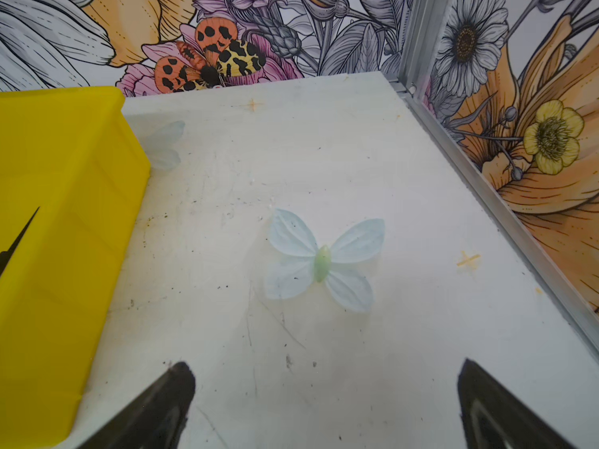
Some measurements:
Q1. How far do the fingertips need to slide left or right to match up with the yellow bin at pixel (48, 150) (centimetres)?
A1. left 25.1 cm

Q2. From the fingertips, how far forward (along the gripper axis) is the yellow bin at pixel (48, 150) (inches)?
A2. 7.4 in

